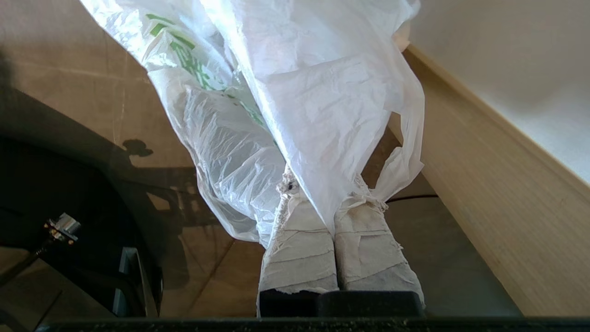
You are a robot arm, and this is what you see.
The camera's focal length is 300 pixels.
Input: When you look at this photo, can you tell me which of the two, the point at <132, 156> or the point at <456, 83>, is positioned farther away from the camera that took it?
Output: the point at <132, 156>
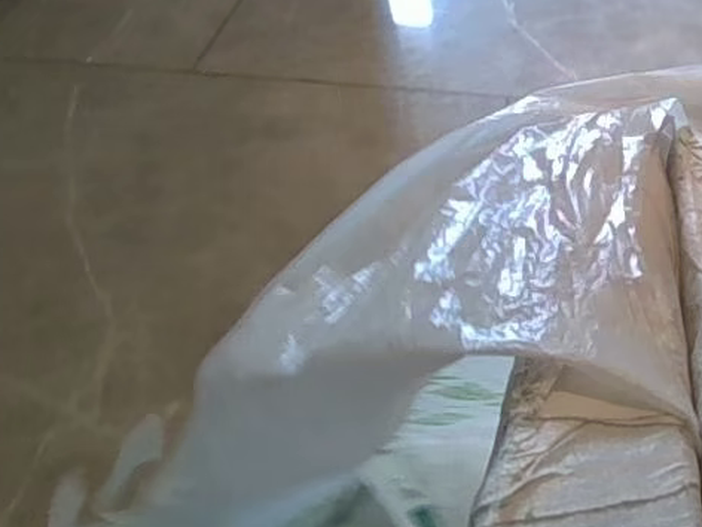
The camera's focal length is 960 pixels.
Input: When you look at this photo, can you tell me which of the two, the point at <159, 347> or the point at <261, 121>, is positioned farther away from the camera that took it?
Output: the point at <261, 121>
